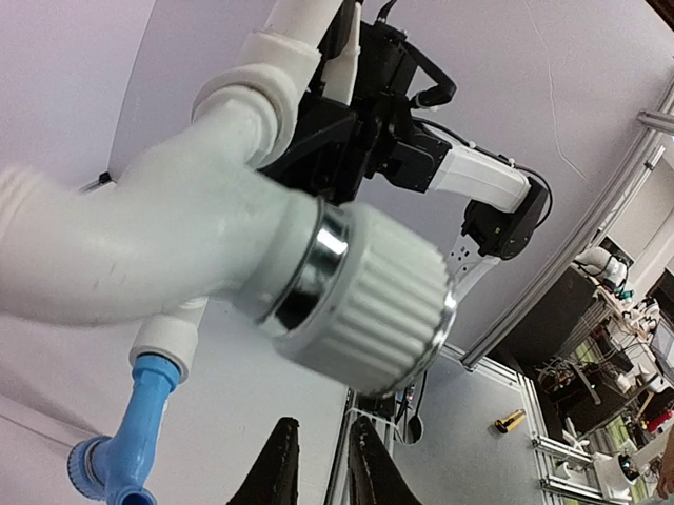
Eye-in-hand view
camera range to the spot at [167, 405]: 44.4 cm.
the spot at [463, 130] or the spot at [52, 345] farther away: The spot at [463, 130].
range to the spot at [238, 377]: 54.7 cm.
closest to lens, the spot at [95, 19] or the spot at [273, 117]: The spot at [273, 117].
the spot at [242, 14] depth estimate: 59.0 cm.
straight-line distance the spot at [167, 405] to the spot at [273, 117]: 47.8 cm.
